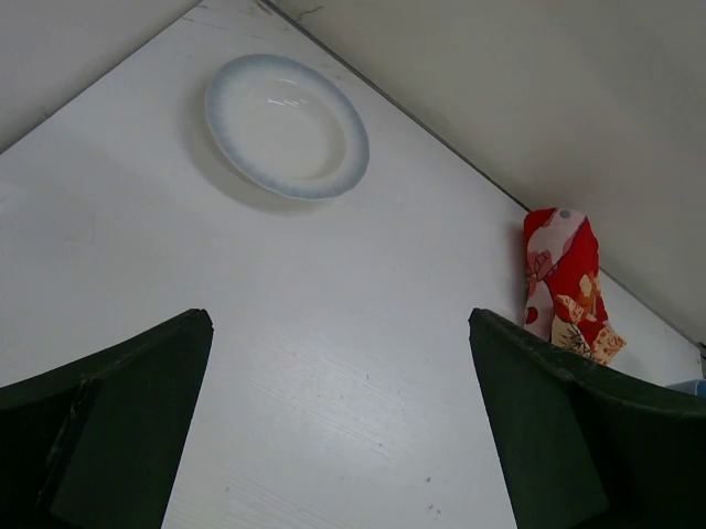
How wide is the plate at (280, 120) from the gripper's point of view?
Around 8.0 inches.

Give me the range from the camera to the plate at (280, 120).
Around 21.5 inches.

